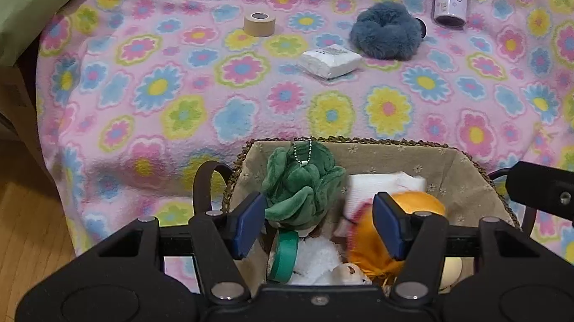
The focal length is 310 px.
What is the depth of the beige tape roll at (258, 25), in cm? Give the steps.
Actual size ≈ 4.7 cm
Edge pixels: (243, 23), (275, 26)
Size in the image = √((275 - 243)² + (26 - 23)²) = 32 px
Distance from the camera = focal length · actual size / size in the image = 310 · 4.7 / 32 = 45.5 cm
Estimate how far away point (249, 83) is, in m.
0.35
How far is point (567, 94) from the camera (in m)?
0.34
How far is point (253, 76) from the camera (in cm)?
36.2
